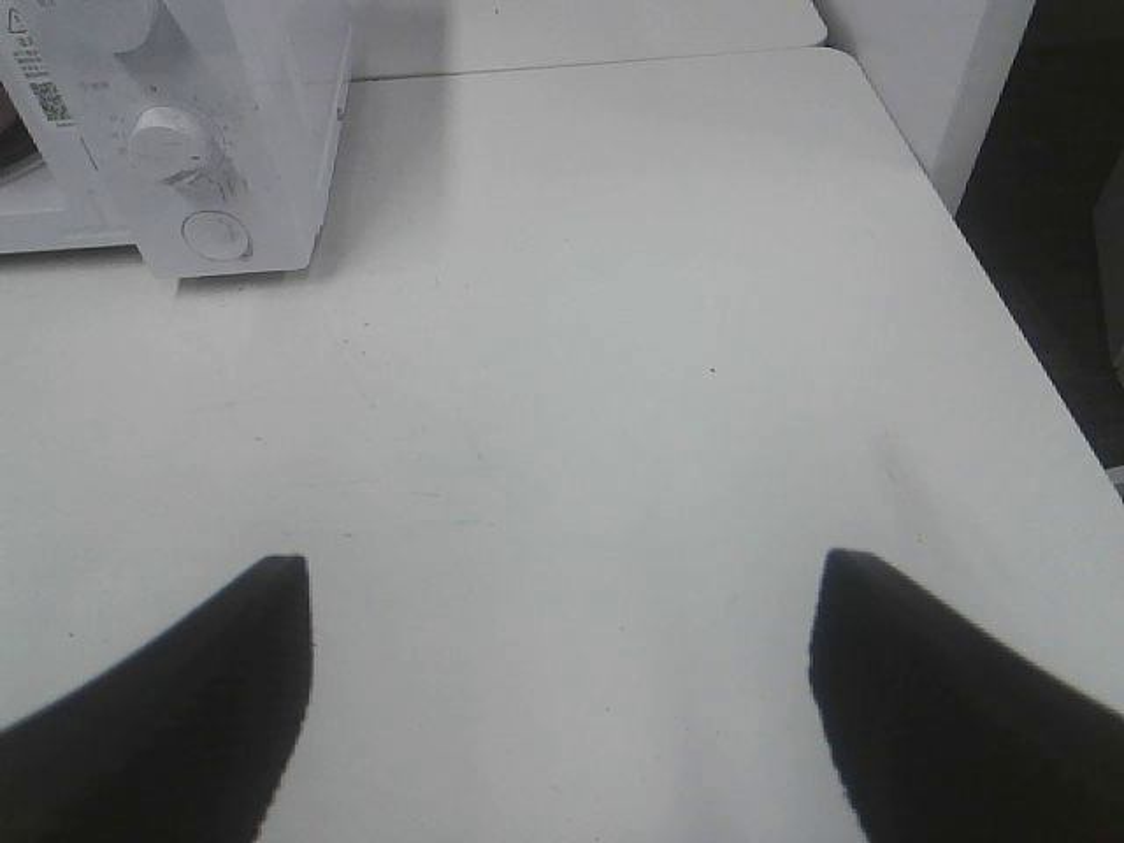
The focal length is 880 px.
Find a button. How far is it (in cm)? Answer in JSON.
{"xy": [216, 236], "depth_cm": 50.2}
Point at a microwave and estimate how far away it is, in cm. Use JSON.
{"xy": [169, 127], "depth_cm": 43.4}
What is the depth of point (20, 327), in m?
0.524
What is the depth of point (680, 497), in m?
0.428
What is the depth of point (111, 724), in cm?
7.6
